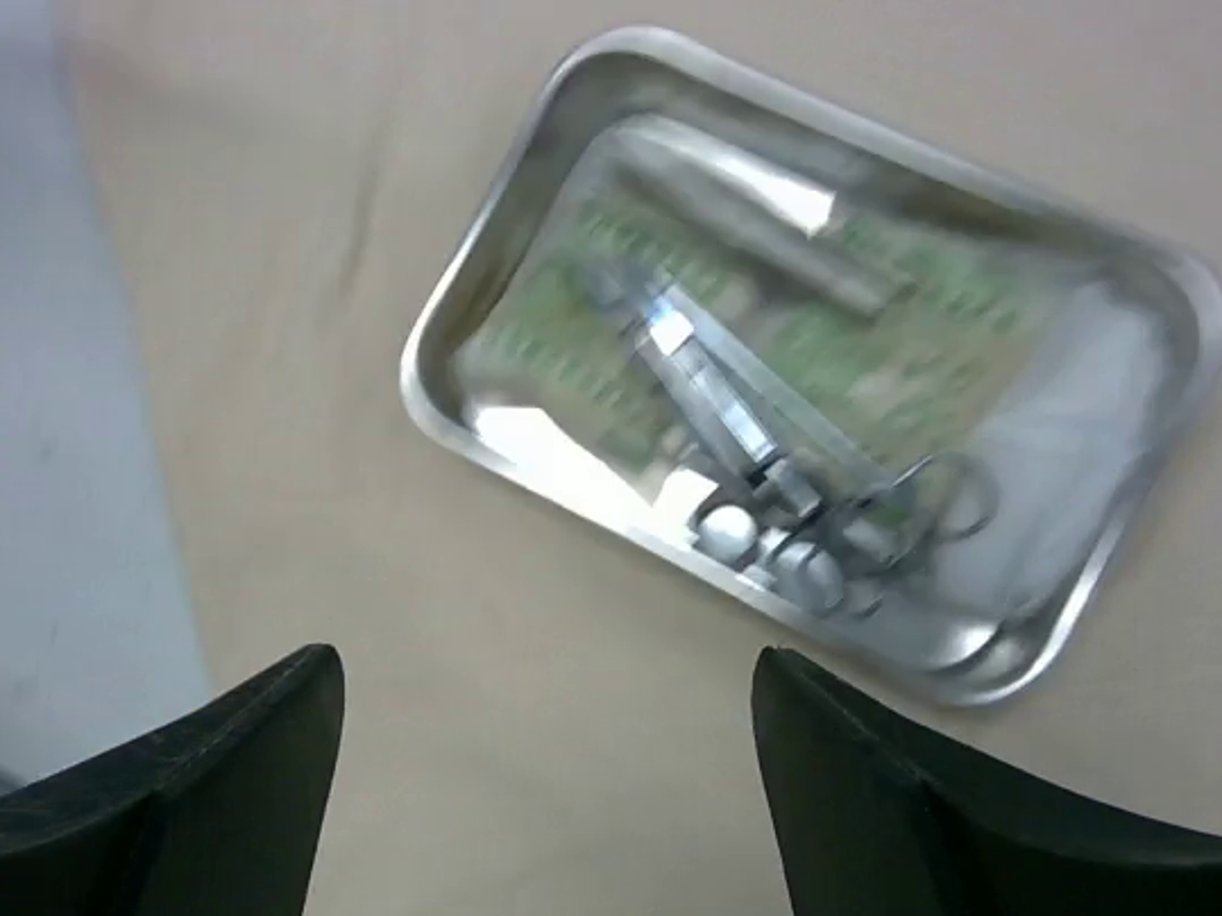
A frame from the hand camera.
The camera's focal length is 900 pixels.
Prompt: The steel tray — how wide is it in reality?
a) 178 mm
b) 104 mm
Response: a

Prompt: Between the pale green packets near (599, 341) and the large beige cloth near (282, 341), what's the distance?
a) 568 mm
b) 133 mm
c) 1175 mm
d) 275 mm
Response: b

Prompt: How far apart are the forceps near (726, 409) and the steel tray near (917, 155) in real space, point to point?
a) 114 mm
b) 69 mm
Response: a

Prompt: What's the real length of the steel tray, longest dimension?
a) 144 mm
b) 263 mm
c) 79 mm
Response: b

